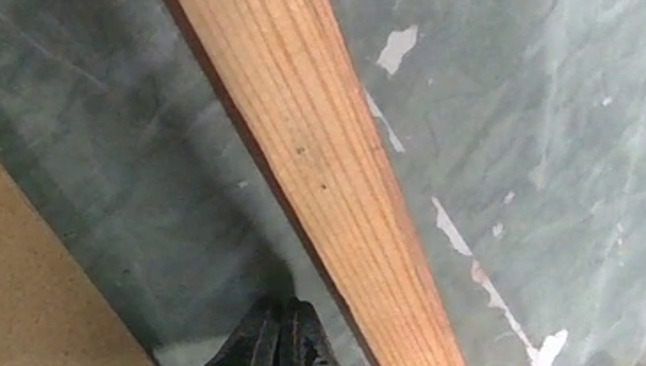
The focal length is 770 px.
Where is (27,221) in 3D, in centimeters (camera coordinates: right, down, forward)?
(-4.2, 0.6, 10.7)

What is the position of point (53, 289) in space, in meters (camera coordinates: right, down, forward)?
(-0.041, 0.016, 0.115)

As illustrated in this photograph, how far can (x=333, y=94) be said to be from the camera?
0.341 ft

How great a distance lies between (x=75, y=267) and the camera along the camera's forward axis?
0.115 metres

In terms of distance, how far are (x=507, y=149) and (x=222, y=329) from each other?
0.224 ft

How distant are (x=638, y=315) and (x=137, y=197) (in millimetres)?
175

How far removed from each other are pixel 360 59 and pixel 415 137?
0.023 metres

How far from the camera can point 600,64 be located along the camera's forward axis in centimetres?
15.7

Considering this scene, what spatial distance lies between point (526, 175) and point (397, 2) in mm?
60

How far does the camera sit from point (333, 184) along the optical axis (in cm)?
11.2

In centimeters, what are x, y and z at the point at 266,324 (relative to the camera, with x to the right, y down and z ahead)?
(-0.9, 2.3, 12.3)

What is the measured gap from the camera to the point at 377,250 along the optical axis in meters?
0.127

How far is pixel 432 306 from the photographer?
0.483ft

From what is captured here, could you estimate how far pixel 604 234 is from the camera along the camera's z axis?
0.197 meters

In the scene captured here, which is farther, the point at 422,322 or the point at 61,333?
the point at 422,322

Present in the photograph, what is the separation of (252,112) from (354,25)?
1.20 inches

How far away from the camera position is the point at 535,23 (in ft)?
0.462

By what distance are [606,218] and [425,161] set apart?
69mm

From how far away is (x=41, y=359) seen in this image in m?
0.122

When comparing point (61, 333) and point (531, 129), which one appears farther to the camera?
point (531, 129)
